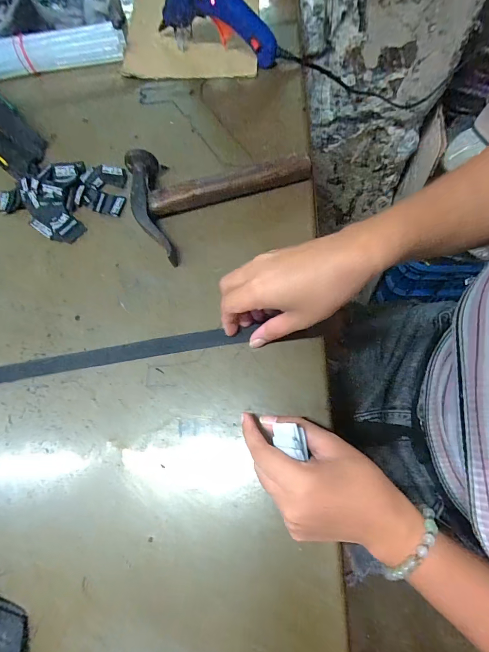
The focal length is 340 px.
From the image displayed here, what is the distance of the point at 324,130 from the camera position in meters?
0.579

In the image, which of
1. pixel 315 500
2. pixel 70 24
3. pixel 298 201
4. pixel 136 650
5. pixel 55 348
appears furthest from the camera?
pixel 70 24

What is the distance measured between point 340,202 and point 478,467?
62.0cm

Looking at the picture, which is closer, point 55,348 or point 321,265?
point 321,265

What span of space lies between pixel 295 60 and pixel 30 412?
475mm

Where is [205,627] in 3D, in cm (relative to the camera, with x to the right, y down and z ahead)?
(-3.0, 23.8, 24.0)

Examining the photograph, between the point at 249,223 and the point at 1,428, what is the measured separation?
311mm

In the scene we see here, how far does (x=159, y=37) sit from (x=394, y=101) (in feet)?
1.073

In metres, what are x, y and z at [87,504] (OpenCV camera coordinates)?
(-0.134, 0.156, 0.285)

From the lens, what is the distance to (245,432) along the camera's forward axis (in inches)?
10.05

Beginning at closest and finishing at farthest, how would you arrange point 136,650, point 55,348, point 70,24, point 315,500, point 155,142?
point 315,500 → point 136,650 → point 55,348 → point 155,142 → point 70,24

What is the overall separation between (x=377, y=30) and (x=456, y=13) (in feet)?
0.288

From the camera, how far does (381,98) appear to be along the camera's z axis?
0.517m

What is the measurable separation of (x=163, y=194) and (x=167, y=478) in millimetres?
274

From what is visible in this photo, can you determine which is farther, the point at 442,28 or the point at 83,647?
the point at 442,28

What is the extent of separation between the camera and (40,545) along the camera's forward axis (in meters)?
0.277

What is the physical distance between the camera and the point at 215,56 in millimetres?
458

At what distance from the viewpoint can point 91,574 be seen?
26.4 cm

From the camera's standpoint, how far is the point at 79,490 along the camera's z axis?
0.952 ft

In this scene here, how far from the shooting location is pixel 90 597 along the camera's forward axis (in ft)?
0.846

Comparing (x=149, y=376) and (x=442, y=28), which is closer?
(x=149, y=376)

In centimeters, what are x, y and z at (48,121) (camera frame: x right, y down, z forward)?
(-22.5, -23.2, 44.9)

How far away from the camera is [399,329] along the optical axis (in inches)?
17.02
